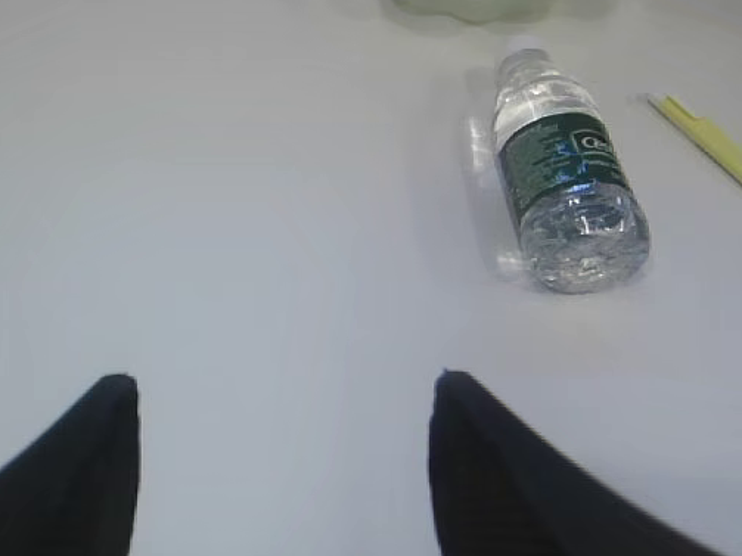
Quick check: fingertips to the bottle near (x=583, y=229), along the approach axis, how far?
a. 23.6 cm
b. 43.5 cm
a
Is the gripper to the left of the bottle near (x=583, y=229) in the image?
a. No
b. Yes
b
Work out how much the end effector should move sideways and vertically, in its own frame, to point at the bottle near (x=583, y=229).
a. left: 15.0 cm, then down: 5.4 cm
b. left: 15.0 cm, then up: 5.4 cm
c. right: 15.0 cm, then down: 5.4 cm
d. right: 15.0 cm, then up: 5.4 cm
c
